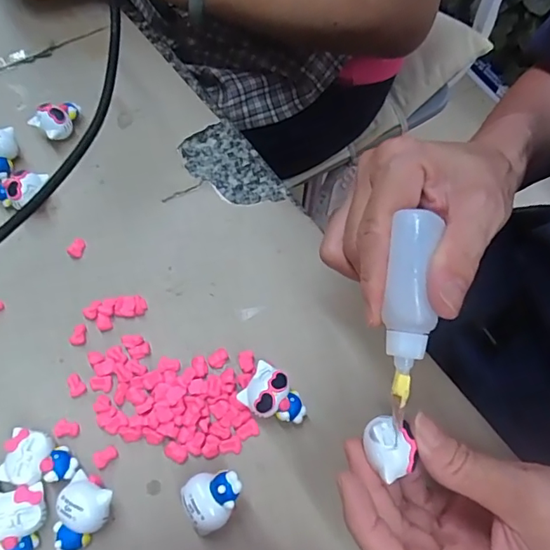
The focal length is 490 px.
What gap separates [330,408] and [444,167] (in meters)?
0.141

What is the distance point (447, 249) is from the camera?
0.674ft

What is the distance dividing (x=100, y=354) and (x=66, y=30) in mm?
287

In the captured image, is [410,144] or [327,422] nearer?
[410,144]

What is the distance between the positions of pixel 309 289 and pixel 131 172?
5.97 inches

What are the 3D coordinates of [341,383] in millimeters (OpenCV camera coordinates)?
(38, 62, 279)

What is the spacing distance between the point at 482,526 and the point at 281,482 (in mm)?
98

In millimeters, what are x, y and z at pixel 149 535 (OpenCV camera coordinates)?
(-62, 129, 242)

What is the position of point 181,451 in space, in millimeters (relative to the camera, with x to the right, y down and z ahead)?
(-49, 93, 256)

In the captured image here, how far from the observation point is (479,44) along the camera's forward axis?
68.3 cm

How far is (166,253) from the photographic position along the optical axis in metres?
0.313

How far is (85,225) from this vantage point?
12.57 inches

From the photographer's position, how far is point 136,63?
0.390 metres

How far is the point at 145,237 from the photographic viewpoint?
31.7cm

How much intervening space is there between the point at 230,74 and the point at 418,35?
0.172 metres

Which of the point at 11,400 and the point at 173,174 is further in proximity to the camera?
the point at 173,174

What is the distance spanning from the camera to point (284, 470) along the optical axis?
26.1cm

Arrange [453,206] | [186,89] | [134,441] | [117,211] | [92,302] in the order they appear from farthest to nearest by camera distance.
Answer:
1. [186,89]
2. [117,211]
3. [92,302]
4. [134,441]
5. [453,206]

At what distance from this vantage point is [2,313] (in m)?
0.292

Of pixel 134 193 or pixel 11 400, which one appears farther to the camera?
pixel 134 193

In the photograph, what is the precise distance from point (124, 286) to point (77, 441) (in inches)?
3.66

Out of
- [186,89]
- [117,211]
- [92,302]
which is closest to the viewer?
[92,302]

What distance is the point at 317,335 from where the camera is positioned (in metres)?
0.290
